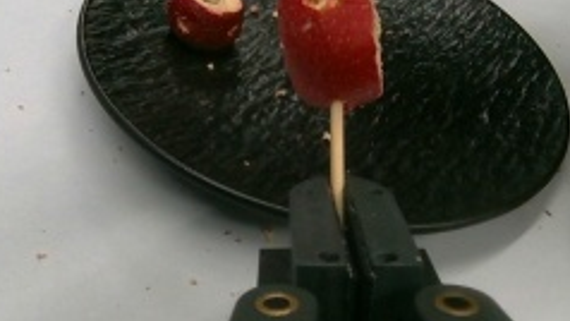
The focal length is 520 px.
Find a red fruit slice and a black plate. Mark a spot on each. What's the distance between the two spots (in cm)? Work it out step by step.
Red fruit slice: pixel (202, 5), depth ~ 20.7 cm
Black plate: pixel (456, 140), depth ~ 20.9 cm
Difference across the image ~ 11.5 cm
Depth difference = 20.9 - 20.7 = 0.2 cm
Total distance = sqrt(difference across the image**2 + depth difference**2) = sqrt(11.5**2 + 0.2**2) = 11.5 cm
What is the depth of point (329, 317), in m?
0.078
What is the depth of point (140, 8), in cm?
22.4
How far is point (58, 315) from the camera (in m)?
0.147
